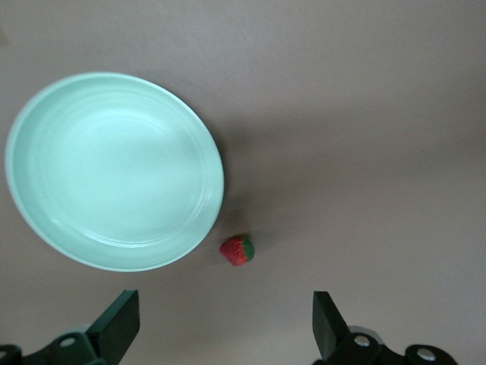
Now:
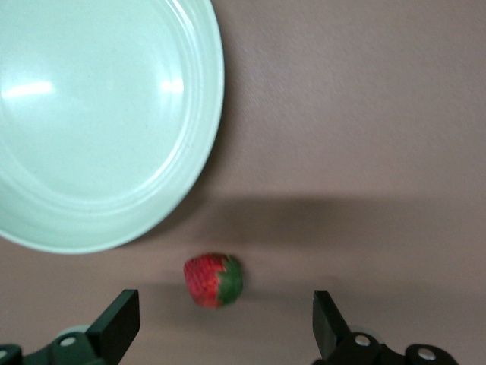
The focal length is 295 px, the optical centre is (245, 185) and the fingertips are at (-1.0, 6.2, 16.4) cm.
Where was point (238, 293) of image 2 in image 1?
[255, 252]
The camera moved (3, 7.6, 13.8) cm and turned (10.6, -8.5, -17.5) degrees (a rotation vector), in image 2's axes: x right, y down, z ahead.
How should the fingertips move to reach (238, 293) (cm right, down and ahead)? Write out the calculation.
Match in image 1: (255, 252)
Lens distortion: small
Corrected for the turn = (255, 252) rotated by (-10.6, 8.5, 17.5) degrees = (270, 320)
Parallax in x = 270 − 238 = 32 px
Pixels from centre = 270 − 245 = 25 px
Depth = (focal length × move right − pixels from centre × move ahead) / parallax = (295 × 3 − 25 × 13.8) / 32 = (885 − 345) / 32 = 540 / 32 = 16.9 cm
Right of the camera = (x − centre x) × depth / focal length = (238 − 245) × 16.9 / 295 = -0.4 cm
Down from the camera = (y − centre y) × depth / focal length = (293 − 185) × 16.9 / 295 = 6.2 cm
Offset = (right, down, depth) − fingertips = (-0.4, 6.2, 16.9) − (-1.0, 6.2, 16.4) = (0.6, 0.0, 0.5) cm
Would the fingertips close on that exact spot? yes
